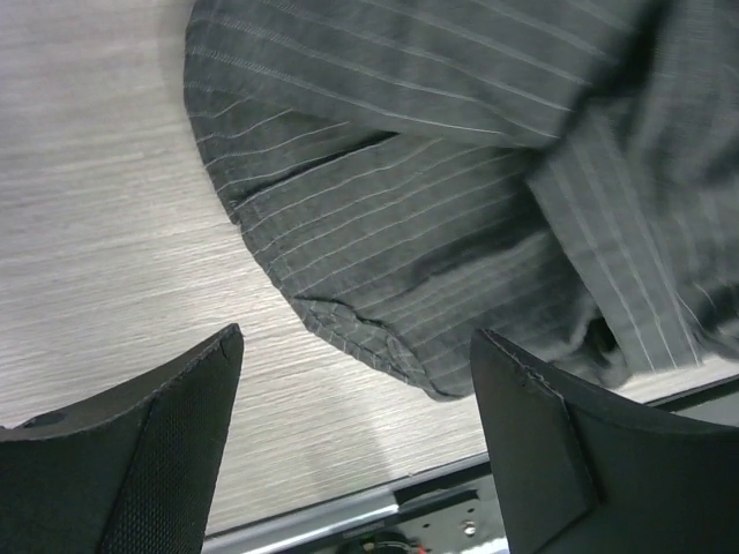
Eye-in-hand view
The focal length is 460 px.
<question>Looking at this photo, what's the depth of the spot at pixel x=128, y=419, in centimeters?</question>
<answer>7.6 cm</answer>
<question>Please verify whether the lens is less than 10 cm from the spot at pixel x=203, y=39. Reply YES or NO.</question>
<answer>NO</answer>
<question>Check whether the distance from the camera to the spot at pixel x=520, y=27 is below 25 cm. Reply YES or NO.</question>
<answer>YES</answer>
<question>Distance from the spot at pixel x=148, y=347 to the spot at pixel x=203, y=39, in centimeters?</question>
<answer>15.0 cm</answer>
